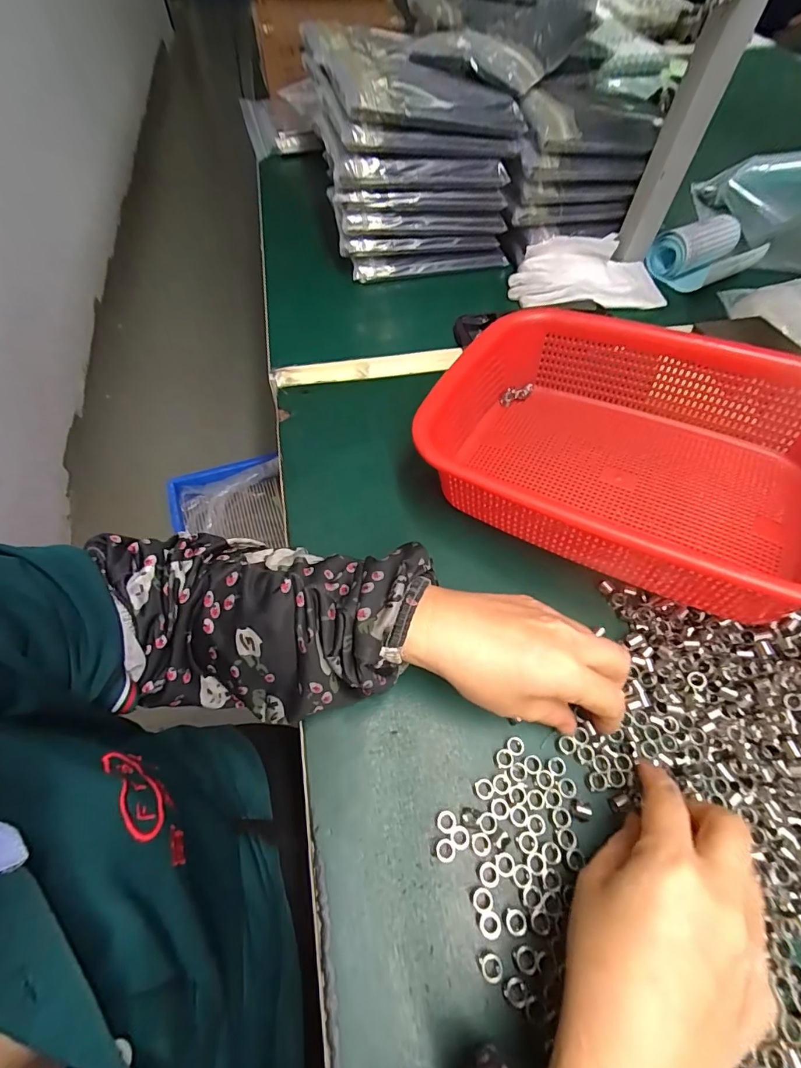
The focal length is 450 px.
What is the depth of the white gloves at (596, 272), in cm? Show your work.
Opposite edges: (507, 293), (664, 297)
True size ≈ 18.2 cm
Apparent size = √((664 − 507)² + (297 − 293)²) = 157 px
Distance from the camera = focal length × true size ÷ apparent size = 450 × 18.2 ÷ 157 = 52.2 cm
